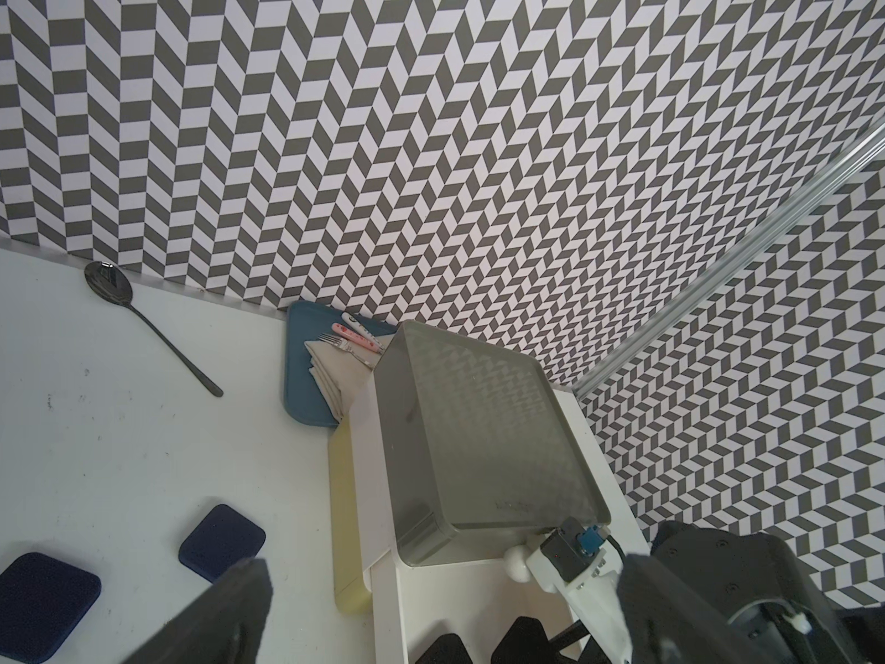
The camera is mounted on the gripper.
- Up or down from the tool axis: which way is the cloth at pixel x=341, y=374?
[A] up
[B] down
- B
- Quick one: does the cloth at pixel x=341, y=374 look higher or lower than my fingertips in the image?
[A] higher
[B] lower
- A
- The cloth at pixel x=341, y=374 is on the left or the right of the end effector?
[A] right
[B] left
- B
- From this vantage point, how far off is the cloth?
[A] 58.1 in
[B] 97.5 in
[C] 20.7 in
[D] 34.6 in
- C
